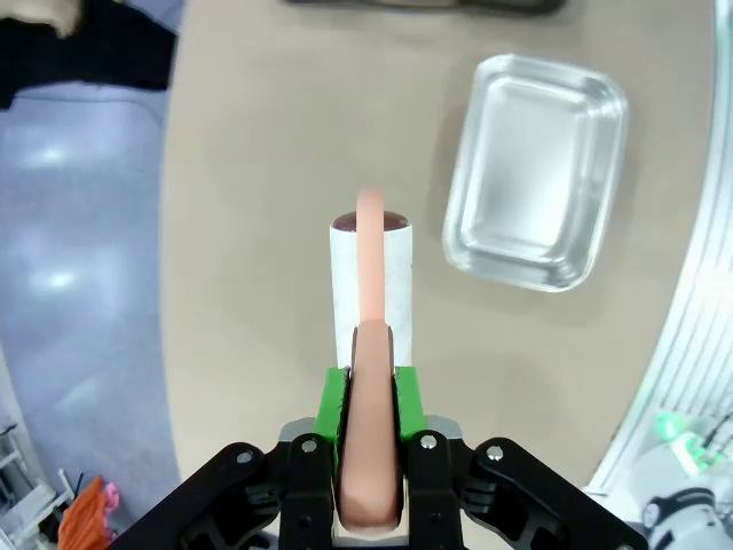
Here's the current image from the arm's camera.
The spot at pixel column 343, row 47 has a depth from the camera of 371 mm.
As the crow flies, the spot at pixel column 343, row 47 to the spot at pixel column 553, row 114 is 214 mm.
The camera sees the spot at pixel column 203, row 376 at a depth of 534 mm.
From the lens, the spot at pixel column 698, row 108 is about 288 mm away.
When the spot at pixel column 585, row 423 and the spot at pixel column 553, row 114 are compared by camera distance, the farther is the spot at pixel column 585, row 423.
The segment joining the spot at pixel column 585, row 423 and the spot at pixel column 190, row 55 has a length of 628 mm.
